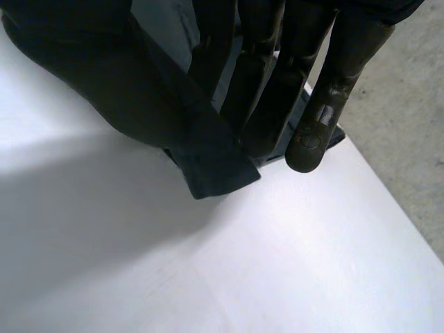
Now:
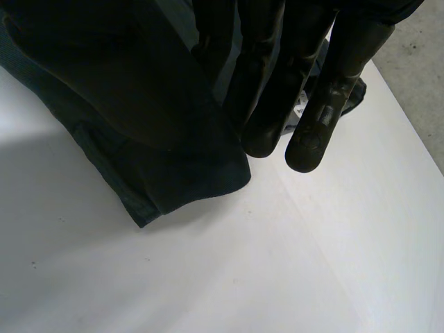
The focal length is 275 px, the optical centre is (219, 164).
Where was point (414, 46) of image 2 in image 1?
[363, 92]
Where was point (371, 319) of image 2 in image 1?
out of view
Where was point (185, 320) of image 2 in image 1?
out of view
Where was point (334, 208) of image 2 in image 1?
[299, 318]
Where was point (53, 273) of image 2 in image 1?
out of view
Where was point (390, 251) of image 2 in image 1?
out of view
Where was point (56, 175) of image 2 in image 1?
out of view
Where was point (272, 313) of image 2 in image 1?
out of view
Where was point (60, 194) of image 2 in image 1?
out of view
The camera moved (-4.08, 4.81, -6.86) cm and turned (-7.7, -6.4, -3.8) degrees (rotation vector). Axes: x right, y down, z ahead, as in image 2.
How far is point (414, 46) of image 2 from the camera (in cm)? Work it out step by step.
Match in image 1: (363, 92)
Lens distortion: small
Without the rotation = (363, 92) rotated by (7.7, 6.4, 3.8) degrees = (419, 56)
Disparity in y = 56 - 46 = 10 px
Pixels from centre = 56 - 164 = -108 px
Depth = (focal length * move down - pixels from centre * move ahead) / disparity = (275 * 4.81 - (-108) * (-6.86)) / 10 = (1322.75 - 740.88) / 10 = 581.87 / 10 = 58.2 cm
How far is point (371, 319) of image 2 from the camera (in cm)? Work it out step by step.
Match in image 1: out of view, so can't triangulate
Estimated depth ~ 25.5 cm
